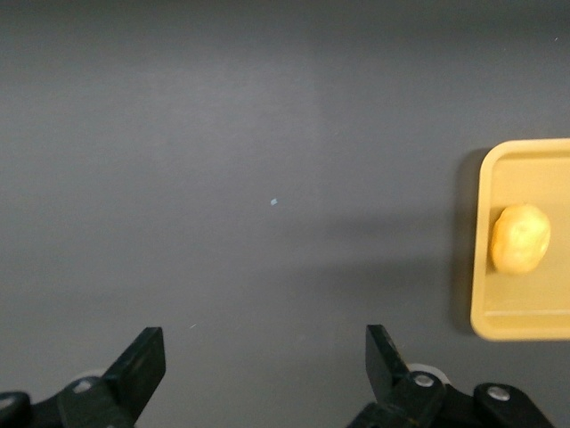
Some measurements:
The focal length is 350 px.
What's the as-the-crow-flies distance from the potato at column 521, row 240 to the tray at column 484, row 267? (in mm) 58 millimeters
Check the length of the potato at column 521, row 240. (in mm) 86 millimeters
